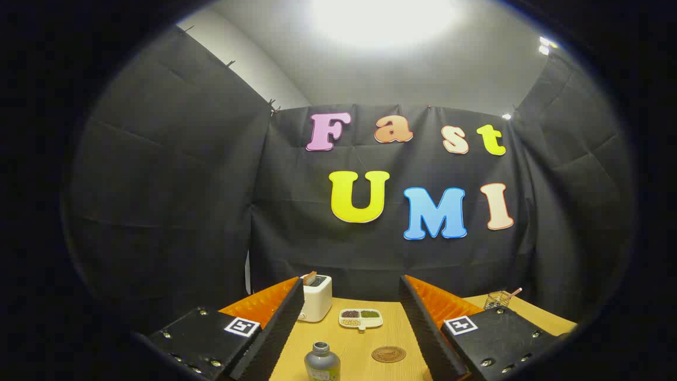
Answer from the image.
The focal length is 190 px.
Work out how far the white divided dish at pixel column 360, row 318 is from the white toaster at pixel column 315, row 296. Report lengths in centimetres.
around 18.7 centimetres
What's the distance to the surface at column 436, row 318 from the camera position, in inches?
around 2.9 inches
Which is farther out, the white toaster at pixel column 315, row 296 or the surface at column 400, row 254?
the surface at column 400, row 254
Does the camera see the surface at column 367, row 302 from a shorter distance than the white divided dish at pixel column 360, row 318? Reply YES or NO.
NO
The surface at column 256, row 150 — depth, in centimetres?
around 113.7 centimetres
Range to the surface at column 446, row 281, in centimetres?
around 74.5 centimetres
